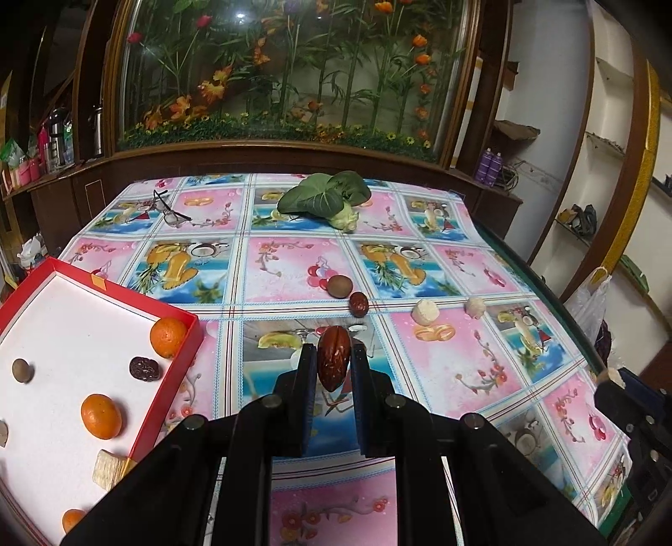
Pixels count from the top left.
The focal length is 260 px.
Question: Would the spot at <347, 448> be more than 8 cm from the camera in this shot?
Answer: Yes.

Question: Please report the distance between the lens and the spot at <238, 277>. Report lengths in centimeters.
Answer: 25.9 cm.

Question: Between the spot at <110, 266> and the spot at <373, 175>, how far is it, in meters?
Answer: Roughly 1.150 m in a straight line.

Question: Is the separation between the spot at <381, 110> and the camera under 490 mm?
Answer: No.

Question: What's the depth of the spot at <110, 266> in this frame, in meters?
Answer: I'd estimate 0.231 m.

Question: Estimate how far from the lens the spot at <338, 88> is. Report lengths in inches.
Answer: About 37.2 in.

